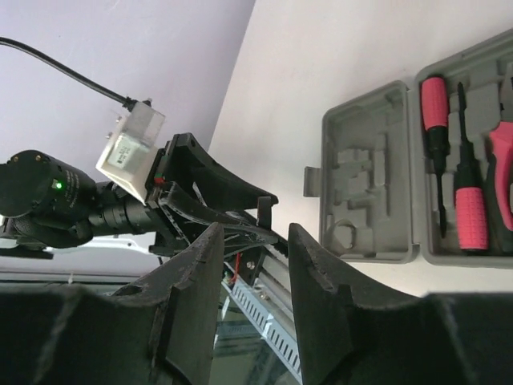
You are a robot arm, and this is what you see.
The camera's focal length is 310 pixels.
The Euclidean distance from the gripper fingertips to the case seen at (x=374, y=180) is 24.7 cm.
